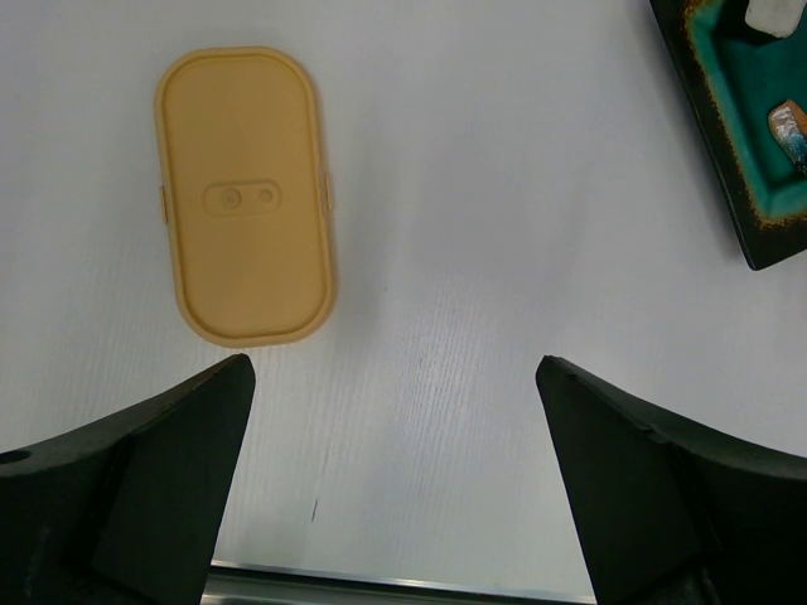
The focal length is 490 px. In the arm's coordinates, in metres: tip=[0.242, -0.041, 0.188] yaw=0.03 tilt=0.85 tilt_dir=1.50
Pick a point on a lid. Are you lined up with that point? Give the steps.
Lid: pixel (245, 179)
Spot straight below the gripper: (369, 329)
Gap right in the picture ~ -0.079 m
Gap up in the picture ~ 0.093 m
Picture right, in the arm's axes = (cos(yaw), sin(yaw)) = (cos(0.03), sin(0.03)) = (1.000, 0.030)
Picture up, in the arm's axes = (-sin(yaw), cos(yaw)) = (-0.030, 1.000)
Move = gap right * picture right + gap up * picture up = -0.079 * (1.000, 0.030) + 0.093 * (-0.030, 1.000) = (-0.082, 0.091) m
New position = tip + move = (0.242, -0.041) + (-0.082, 0.091) = (0.160, 0.050) m
Distance to move = sqrt((-0.082)**2 + 0.091**2) = 0.122 m
Lined up (within 0.02 m)? 0.122 >= 0.02, so no
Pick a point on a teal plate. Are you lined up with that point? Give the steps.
Teal plate: pixel (738, 72)
Spot straight below the gripper: (369, 329)
Gap right in the picture ~ 0.250 m
Gap up in the picture ~ 0.180 m
Picture right, in the arm's axes = (cos(yaw), sin(yaw)) = (cos(0.03), sin(0.03)) = (1.000, 0.030)
Picture up, in the arm's axes = (-sin(yaw), cos(yaw)) = (-0.030, 1.000)
Move = gap right * picture right + gap up * picture up = 0.250 * (1.000, 0.030) + 0.180 * (-0.030, 1.000) = (0.245, 0.188) m
New position = tip + move = (0.242, -0.041) + (0.245, 0.188) = (0.487, 0.147) m
Distance to move = sqrt(0.245**2 + 0.188**2) = 0.309 m
Lined up (within 0.02 m)? 0.309 >= 0.02, so no
